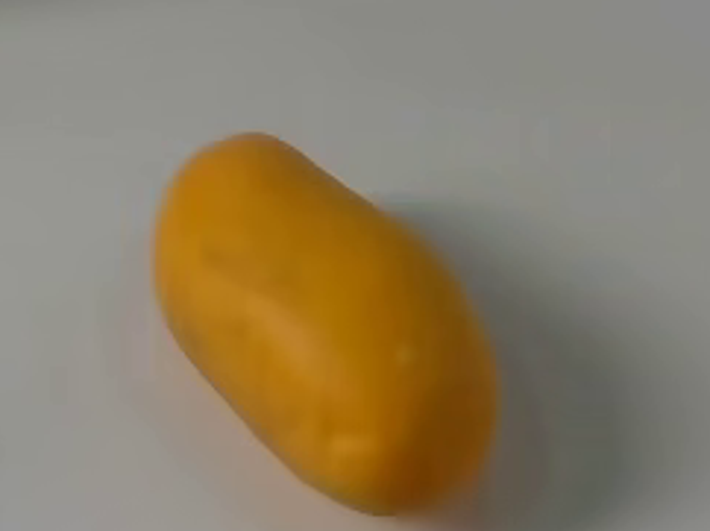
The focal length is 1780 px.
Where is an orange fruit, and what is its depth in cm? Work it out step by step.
Position in the image: (321, 318)
Edge pixels: (239, 414), (418, 236)
Apparent span = √((418 - 239)² + (414 - 236)²) = 252 px
Real span ≈ 6.1 cm
Depth = focal length × real span / apparent span = 1780 × 6.1 / 252 = 43.1 cm
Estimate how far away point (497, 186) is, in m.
0.521
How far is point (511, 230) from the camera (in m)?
0.510
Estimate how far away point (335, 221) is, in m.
0.430
